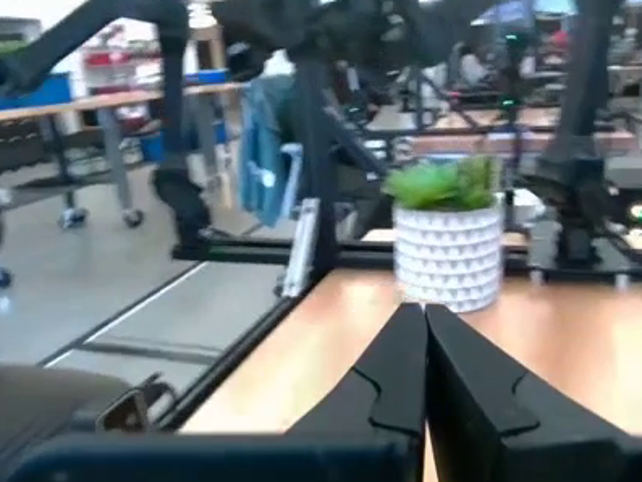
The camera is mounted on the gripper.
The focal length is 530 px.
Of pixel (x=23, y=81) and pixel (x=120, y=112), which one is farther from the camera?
pixel (x=120, y=112)
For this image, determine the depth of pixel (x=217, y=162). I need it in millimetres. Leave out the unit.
5110
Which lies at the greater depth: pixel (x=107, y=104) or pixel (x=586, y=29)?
pixel (x=107, y=104)
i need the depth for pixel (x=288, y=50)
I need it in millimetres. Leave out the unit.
512
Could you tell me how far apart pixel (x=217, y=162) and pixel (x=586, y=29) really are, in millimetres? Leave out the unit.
4732
